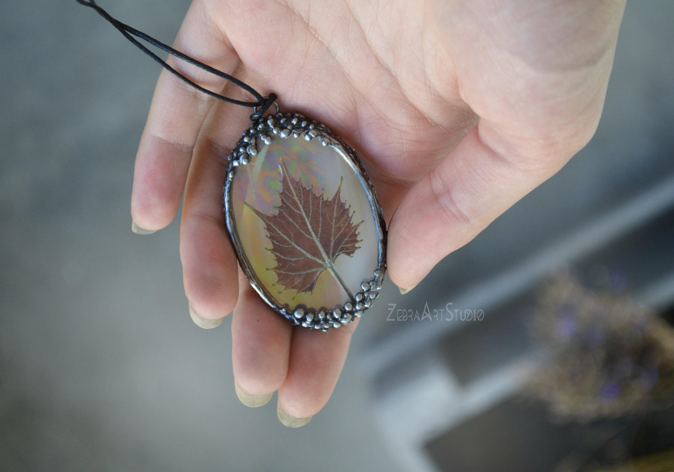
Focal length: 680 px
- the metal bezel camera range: 7.1 in
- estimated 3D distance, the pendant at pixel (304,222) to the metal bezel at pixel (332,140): 0.9 in
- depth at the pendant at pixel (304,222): 7.1 in
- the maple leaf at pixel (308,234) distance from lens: 7.1 in
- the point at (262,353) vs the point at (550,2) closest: The point at (550,2)
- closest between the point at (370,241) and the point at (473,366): The point at (370,241)
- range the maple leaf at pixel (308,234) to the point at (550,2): 3.2 in
